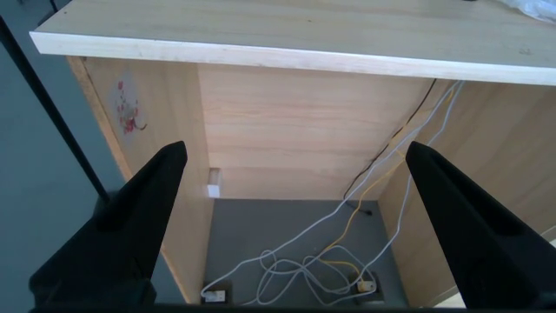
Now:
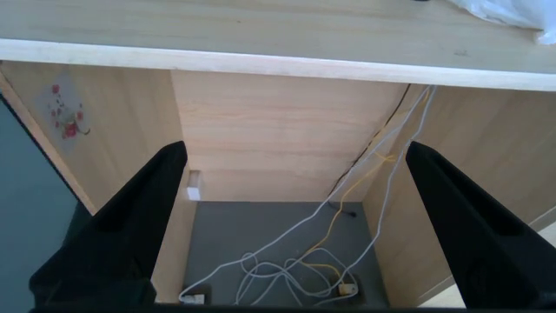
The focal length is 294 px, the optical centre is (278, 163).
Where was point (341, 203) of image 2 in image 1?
[360, 201]
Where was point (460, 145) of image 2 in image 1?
[487, 144]
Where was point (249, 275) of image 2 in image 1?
[269, 271]
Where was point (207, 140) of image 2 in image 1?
[229, 138]
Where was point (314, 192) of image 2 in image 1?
[332, 190]
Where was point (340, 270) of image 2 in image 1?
[359, 268]
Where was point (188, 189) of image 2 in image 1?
[209, 187]
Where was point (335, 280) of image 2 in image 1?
[354, 277]
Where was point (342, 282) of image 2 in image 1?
[361, 279]
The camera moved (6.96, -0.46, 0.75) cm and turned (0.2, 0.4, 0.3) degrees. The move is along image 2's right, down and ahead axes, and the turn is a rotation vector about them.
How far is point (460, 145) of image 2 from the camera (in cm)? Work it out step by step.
Match in image 1: (487, 144)
Lens distortion: small
With the camera's turn undone = (487, 144) rotated by (-0.2, -0.4, -0.3) degrees = (484, 144)
Shift in x = 484 - 460 = 24 px
Pixels from centre = 484 - 278 = 206 px
Depth = (focal length * move right - pixels from centre * move ahead) / shift = (294 * 6.96 - 206 * 0.75) / 24 = (2046.24 - 154.5) / 24 = 1891.74 / 24 = 78.8 cm
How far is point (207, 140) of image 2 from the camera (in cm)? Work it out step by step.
Match in image 1: (229, 138)
Lens distortion: small
With the camera's turn undone = (229, 138) rotated by (-0.2, -0.4, -0.3) degrees = (227, 139)
Shift in x = 227 - 207 = 20 px
Pixels from centre = 227 - 278 = -51 px
Depth = (focal length * move right - pixels from centre * move ahead) / shift = (294 * 6.96 - (-51) * 0.75) / 20 = (2046.24 - (-38.25)) / 20 = 2084.49 / 20 = 104.2 cm
